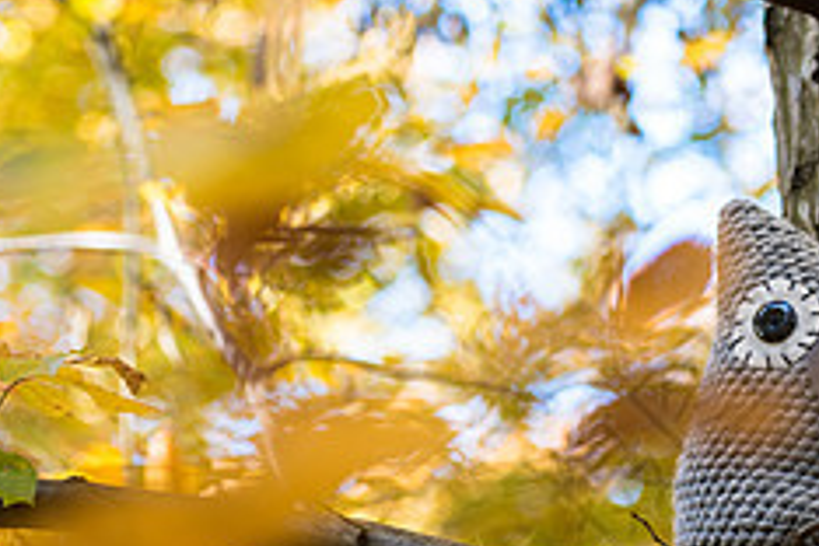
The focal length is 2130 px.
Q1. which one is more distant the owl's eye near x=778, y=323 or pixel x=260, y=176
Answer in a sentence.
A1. Checking the owl's eye near x=778, y=323 against pixel x=260, y=176, the farther from the camera turns out to be pixel x=260, y=176.

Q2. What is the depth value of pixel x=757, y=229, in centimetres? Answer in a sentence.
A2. Along the camera's viewing axis, pixel x=757, y=229 is 103.1 cm out.

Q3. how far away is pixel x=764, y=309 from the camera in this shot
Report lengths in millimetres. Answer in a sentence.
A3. The distance from the camera to pixel x=764, y=309 is 1008 mm.

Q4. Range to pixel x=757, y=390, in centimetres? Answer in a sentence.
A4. From the lens, pixel x=757, y=390 is about 100.2 cm away.

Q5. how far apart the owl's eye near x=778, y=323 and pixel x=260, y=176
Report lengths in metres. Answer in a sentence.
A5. Measured point to point, the owl's eye near x=778, y=323 and pixel x=260, y=176 are 0.358 m apart.

